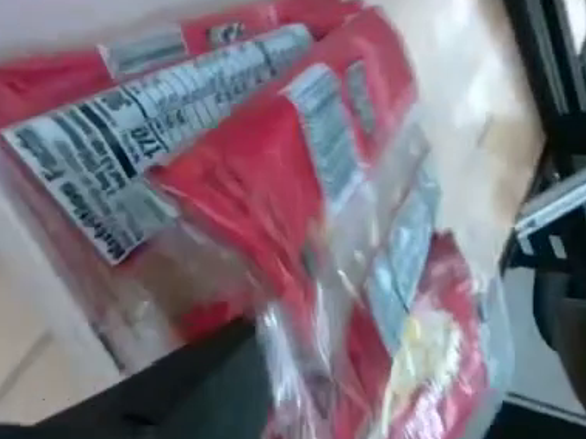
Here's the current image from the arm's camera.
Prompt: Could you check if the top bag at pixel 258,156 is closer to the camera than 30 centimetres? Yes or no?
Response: yes

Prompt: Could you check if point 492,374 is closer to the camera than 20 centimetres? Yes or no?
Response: no

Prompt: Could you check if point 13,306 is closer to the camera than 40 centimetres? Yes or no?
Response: yes

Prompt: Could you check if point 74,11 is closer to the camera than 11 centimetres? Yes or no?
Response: no

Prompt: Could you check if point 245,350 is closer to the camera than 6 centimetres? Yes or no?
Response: no

